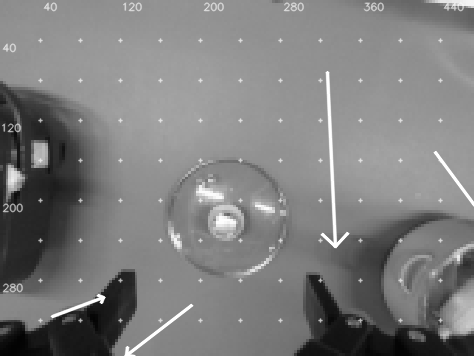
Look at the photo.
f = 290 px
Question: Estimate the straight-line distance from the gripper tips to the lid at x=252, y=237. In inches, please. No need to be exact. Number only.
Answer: 17

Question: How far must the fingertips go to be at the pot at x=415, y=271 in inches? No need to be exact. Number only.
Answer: 17

